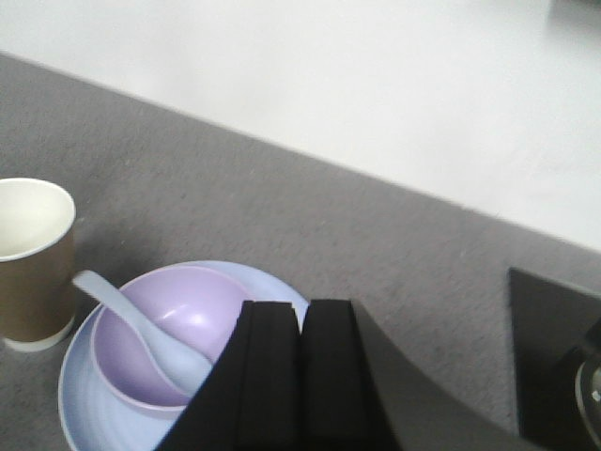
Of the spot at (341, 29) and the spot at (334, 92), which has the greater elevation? the spot at (341, 29)
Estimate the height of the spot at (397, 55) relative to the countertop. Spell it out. one hundred seventy-seven millimetres
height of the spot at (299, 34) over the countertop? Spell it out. one hundred sixty-nine millimetres
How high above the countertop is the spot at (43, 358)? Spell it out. zero millimetres
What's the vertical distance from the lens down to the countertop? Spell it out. three hundred eighty-nine millimetres
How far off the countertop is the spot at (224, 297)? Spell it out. forty-three millimetres
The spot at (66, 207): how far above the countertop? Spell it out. one hundred twenty-three millimetres
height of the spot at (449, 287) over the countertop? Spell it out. zero millimetres
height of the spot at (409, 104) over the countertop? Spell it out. one hundred twenty millimetres
